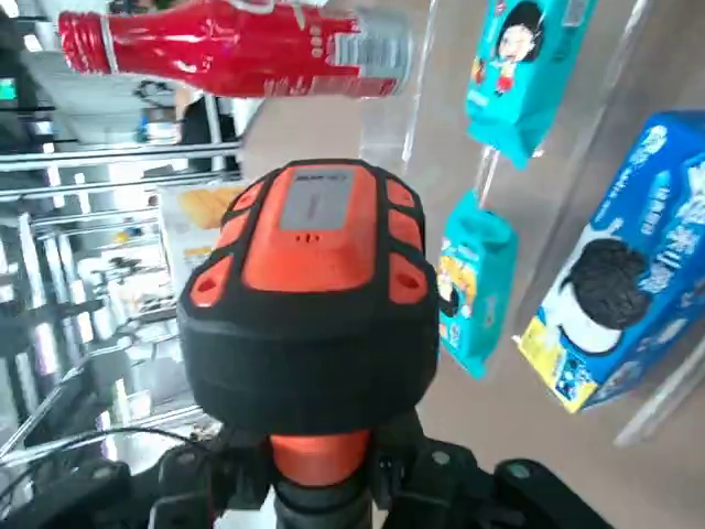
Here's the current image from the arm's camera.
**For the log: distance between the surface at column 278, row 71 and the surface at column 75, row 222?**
16.9 feet.

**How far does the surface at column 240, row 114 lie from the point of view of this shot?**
4.7 feet.

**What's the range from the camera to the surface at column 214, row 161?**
7.6 feet.

